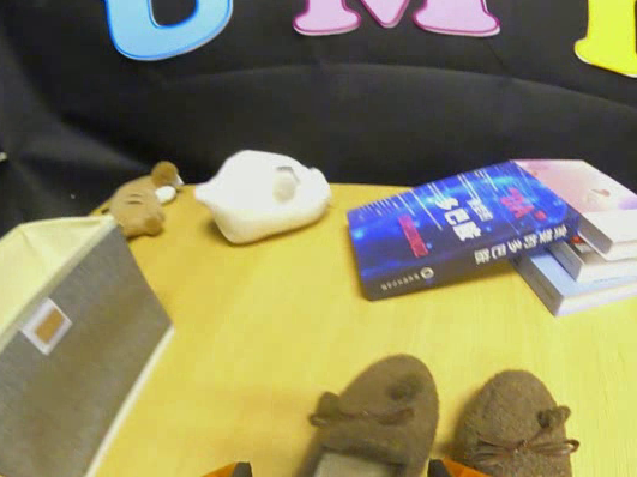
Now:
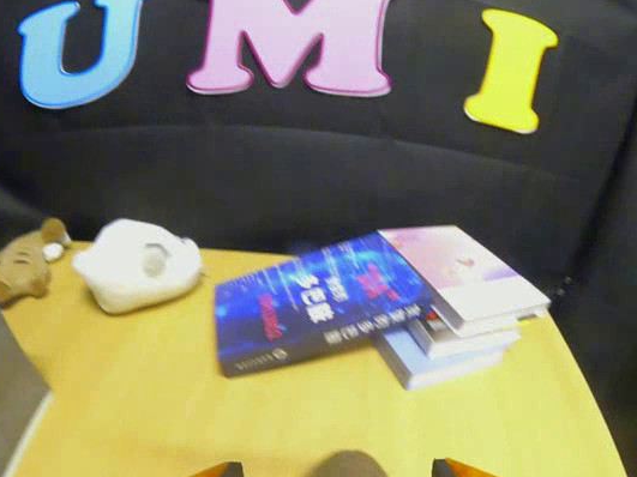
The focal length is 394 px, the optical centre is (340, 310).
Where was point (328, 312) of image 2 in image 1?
[474, 230]
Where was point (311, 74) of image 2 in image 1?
[419, 15]
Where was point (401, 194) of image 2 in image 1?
[524, 131]
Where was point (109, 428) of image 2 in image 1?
[239, 355]
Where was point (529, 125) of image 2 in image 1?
out of view
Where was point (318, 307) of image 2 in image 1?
[464, 225]
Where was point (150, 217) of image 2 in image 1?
[274, 149]
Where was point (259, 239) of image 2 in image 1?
[384, 173]
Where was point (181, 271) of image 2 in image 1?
[311, 198]
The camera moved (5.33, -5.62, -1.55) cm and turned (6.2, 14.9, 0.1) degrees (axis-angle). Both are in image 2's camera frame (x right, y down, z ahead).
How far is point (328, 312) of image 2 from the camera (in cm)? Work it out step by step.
Match in image 1: (474, 230)
Lens distortion: too large to triangulate
Depth by eye ≈ 46.7 cm
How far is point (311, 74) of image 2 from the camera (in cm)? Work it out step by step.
Match in image 1: (419, 15)
Lens distortion: too large to triangulate
Depth by eye ≈ 56.8 cm
